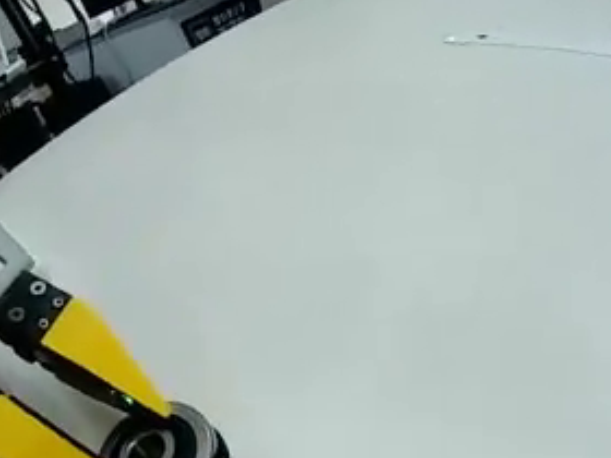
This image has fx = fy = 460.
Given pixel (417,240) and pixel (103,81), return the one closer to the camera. pixel (417,240)
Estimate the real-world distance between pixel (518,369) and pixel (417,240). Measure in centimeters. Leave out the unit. 7.7
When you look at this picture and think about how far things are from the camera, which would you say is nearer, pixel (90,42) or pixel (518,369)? pixel (518,369)
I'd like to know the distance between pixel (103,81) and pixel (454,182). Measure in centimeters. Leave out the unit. 258.8
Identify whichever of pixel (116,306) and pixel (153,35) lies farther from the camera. pixel (153,35)
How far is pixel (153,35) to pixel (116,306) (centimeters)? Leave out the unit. 210.8
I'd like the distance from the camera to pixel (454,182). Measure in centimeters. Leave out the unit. 22.6
